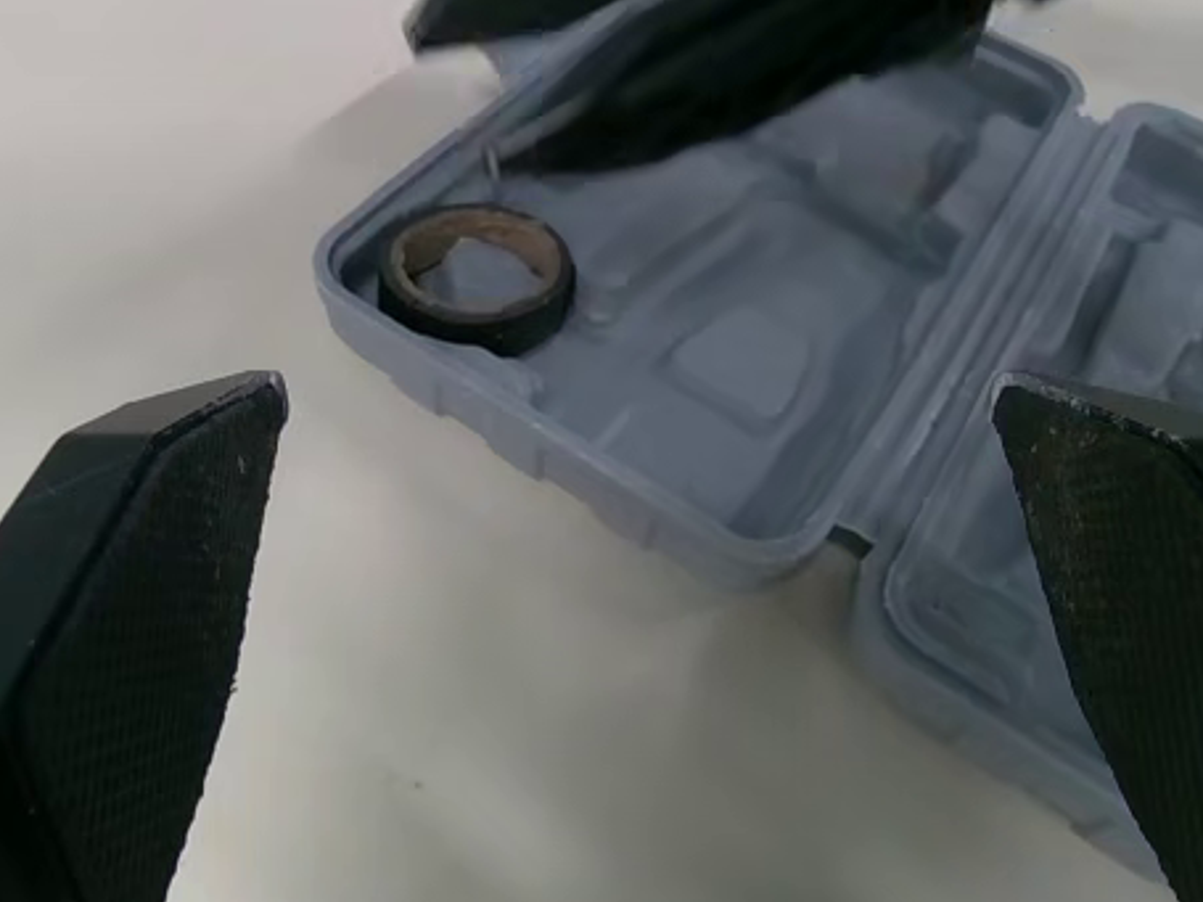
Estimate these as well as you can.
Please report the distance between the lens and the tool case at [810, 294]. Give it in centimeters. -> Close to 24.5 cm.
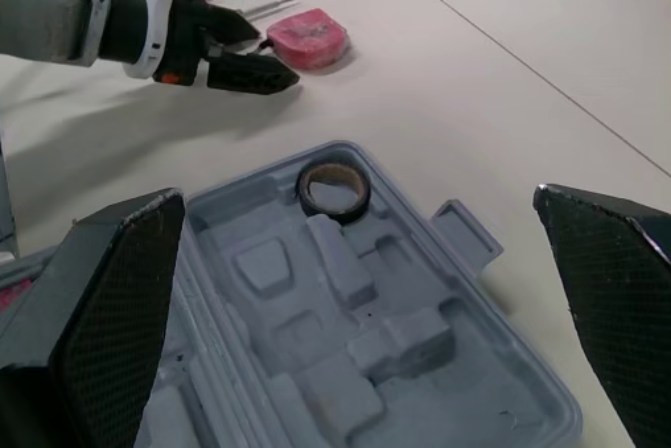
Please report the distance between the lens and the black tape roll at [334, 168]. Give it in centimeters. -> Close to 32.1 cm.
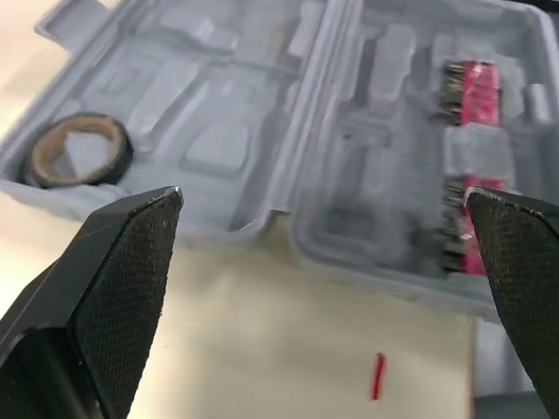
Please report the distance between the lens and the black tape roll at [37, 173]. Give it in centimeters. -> Close to 17.9 cm.
